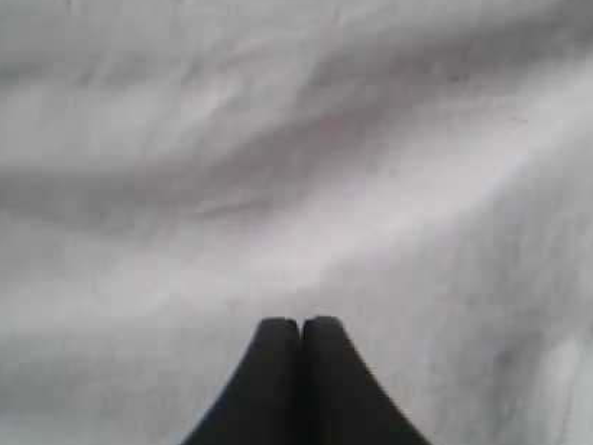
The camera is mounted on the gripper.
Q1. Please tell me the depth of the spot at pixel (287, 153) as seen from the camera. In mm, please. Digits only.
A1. 205

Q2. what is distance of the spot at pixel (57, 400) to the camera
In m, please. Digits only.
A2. 0.207

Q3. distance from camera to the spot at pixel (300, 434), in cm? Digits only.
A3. 10.1

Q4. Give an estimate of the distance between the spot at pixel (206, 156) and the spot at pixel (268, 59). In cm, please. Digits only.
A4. 3.4

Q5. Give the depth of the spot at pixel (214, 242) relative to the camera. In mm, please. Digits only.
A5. 205

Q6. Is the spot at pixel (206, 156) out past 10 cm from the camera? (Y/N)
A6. Y

